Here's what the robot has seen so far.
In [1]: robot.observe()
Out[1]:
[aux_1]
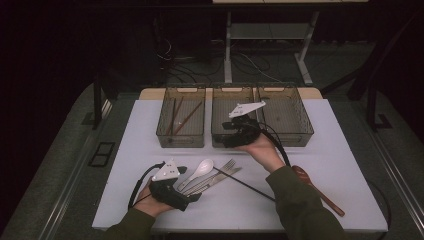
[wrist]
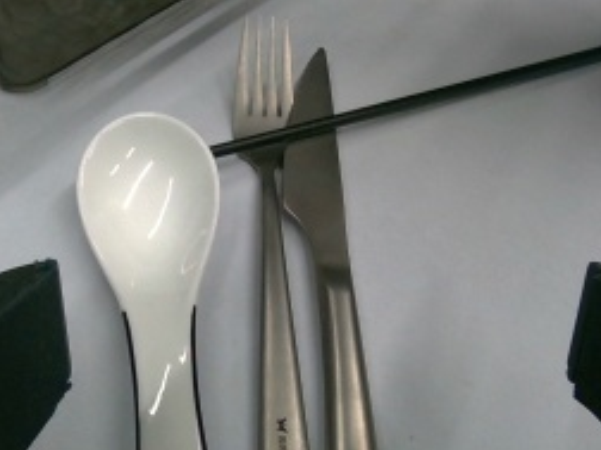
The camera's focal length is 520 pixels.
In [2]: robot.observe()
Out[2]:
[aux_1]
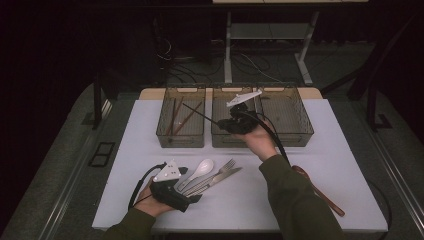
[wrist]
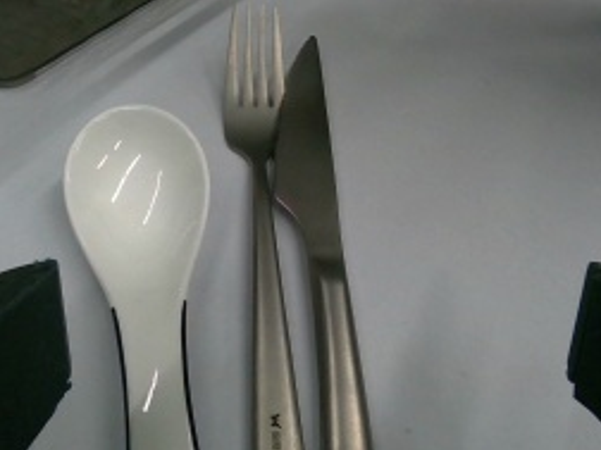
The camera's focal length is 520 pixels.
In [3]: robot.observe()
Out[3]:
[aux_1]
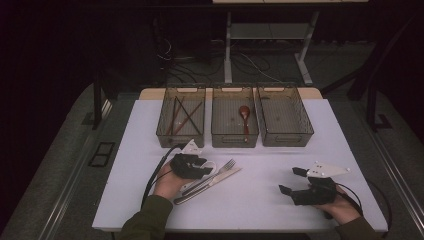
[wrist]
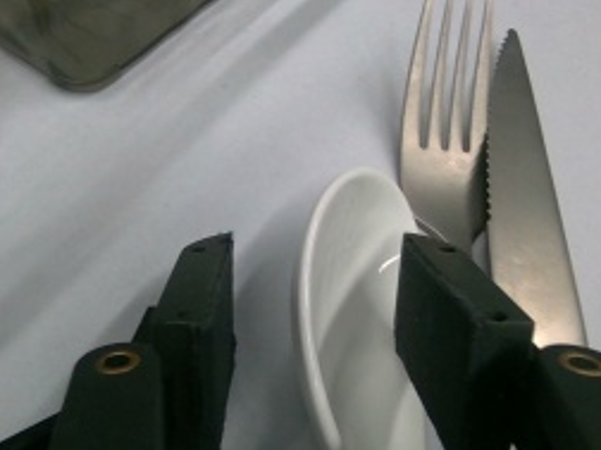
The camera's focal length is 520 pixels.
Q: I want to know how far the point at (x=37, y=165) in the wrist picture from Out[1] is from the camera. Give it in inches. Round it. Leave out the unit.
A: 7
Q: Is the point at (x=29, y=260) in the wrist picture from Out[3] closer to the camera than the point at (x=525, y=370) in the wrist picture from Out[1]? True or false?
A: True.
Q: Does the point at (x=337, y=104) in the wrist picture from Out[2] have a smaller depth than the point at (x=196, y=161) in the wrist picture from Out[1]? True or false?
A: False.
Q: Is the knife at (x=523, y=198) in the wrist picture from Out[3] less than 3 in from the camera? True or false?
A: False.
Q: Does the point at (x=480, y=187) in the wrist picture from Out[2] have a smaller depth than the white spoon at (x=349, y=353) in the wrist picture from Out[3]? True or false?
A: False.
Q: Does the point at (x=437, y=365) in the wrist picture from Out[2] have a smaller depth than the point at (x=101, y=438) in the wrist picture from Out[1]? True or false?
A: False.
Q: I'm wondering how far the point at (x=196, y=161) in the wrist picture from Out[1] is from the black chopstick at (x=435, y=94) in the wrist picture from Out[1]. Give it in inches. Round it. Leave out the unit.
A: 4
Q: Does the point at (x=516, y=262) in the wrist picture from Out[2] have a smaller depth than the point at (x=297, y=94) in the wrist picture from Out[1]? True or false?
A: True.
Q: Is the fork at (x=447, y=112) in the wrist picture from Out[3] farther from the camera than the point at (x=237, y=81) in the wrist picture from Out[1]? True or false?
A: False.
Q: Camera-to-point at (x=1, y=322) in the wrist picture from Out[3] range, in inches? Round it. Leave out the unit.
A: 4
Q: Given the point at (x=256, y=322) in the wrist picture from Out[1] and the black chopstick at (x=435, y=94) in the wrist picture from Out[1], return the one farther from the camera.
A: black chopstick at (x=435, y=94) in the wrist picture from Out[1]
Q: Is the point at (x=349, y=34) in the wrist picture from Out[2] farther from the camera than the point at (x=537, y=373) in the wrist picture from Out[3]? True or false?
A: True.
